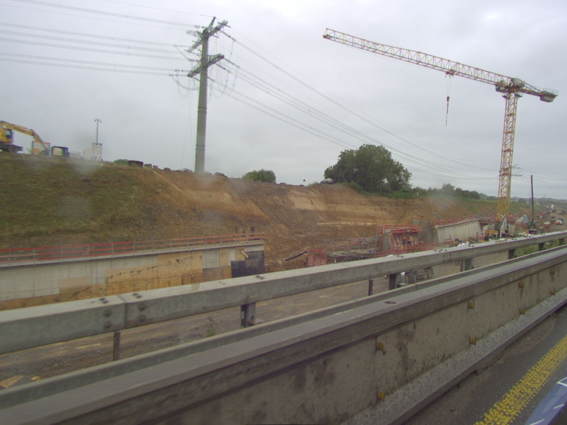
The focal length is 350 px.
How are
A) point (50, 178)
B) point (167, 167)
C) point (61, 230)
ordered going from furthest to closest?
1. point (167, 167)
2. point (50, 178)
3. point (61, 230)

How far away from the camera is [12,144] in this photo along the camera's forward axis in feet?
156

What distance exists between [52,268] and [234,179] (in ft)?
157

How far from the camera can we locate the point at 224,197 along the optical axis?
6631cm

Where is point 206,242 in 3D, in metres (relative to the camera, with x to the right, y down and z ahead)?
(-9.40, 3.53, 43.06)

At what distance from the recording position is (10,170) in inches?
1578

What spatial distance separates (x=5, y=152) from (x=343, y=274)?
4789 cm

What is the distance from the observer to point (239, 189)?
234ft

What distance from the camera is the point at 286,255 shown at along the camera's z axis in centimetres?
5903

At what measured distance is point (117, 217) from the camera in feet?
131

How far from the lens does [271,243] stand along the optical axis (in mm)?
61361

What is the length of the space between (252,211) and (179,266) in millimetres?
29002

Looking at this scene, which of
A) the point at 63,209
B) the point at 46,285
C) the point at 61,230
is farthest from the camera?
the point at 63,209

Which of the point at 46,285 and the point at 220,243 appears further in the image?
the point at 220,243

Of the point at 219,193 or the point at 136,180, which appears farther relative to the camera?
the point at 219,193

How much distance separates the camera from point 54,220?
36.6 metres

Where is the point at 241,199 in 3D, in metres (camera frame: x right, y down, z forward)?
(-8.13, -2.42, 68.17)

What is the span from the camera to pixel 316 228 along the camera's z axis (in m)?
76.0

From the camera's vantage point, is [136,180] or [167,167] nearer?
[136,180]

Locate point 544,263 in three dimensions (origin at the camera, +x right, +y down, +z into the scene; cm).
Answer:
(355, 67, 476)

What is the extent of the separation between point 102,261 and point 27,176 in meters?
16.0

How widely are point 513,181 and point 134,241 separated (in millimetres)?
77444

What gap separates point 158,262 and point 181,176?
29430mm
